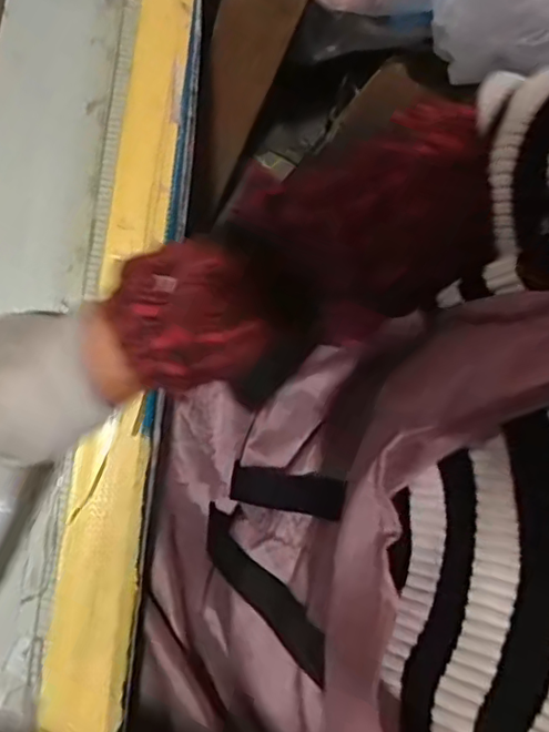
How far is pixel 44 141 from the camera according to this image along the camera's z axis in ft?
1.311

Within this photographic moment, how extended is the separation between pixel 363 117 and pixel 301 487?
0.472 metres

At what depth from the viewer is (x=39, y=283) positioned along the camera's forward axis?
40.1cm

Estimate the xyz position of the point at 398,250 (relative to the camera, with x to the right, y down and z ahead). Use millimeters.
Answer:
(55, -58, 303)

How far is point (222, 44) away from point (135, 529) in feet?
1.468

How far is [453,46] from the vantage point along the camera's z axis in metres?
0.531

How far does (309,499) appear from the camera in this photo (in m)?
0.459

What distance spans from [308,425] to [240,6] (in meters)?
0.371

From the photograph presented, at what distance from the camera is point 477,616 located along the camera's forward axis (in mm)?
269

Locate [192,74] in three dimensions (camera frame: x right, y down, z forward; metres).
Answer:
(-0.061, -0.218, 0.427)

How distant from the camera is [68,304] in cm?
40.6

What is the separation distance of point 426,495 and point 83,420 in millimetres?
155

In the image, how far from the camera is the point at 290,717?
0.434m

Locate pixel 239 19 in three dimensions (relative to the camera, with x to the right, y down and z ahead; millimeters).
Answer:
(-32, -327, 535)

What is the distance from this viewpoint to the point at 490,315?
29.6 centimetres

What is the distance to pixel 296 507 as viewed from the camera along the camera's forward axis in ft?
1.535
